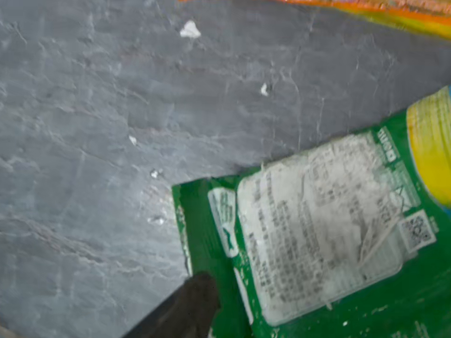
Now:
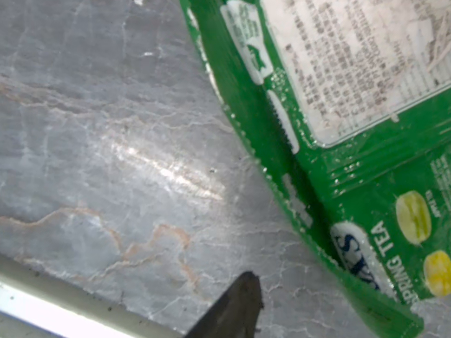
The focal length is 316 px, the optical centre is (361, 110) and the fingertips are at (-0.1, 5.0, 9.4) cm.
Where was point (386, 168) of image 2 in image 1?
out of view
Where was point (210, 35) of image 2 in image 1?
[194, 225]
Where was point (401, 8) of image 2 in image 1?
[339, 211]
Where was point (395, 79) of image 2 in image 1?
[330, 272]
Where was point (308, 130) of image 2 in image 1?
[260, 308]
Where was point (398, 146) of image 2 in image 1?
[332, 332]
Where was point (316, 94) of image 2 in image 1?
[268, 278]
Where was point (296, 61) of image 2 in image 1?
[255, 249]
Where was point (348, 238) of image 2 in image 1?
out of view
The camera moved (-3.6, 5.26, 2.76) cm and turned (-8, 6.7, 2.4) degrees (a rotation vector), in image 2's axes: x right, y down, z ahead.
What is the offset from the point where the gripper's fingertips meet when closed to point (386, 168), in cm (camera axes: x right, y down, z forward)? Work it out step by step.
In image 1: out of view, so can't triangulate
Depth: about 10.4 cm
Right of the camera = (x - centre x) * depth / focal length = (386 - 361) * 10.4 / 316 = 0.8 cm
Down from the camera = (y - centre y) * depth / focal length = (168 - 110) * 10.4 / 316 = 1.9 cm
From the fingertips = (right, down, depth) - fingertips = (0.8, 1.9, 10.4) - (-0.1, 5.0, 9.4) = (0.9, -3.1, 1.0) cm
Between the fingers? no
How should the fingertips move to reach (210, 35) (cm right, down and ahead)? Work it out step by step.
In image 1: (194, 225)
Lens distortion: small, but non-square pixels can throw off triangulation
Depth: about 10.1 cm
Right of the camera = (x - centre x) * depth / focal length = (210 - 361) * 10.1 / 316 = -4.8 cm
Down from the camera = (y - centre y) * depth / focal length = (35 - 110) * 10.1 / 316 = -2.4 cm
From the fingertips = (right, down, depth) - fingertips = (-4.8, -2.4, 10.1) - (-0.1, 5.0, 9.4) = (-4.7, -7.4, 0.7) cm
Between the fingers? no
